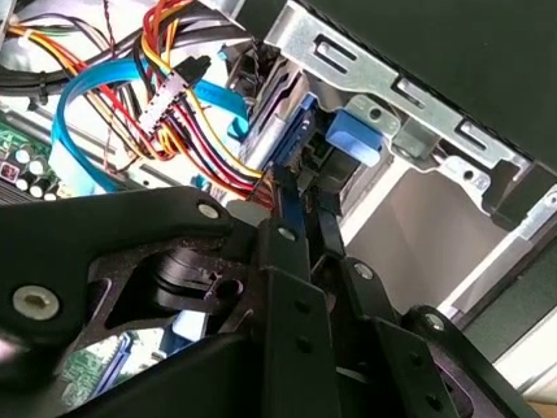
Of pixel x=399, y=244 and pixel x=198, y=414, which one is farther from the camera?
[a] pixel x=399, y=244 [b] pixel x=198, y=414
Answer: a
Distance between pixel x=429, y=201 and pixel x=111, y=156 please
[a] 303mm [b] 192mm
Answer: b
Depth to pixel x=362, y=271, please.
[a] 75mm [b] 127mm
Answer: b
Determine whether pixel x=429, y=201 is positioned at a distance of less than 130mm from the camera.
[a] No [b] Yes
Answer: a
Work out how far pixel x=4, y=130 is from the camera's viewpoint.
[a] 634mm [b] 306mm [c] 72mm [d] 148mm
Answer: b
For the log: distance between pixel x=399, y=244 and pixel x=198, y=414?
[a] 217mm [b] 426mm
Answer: a
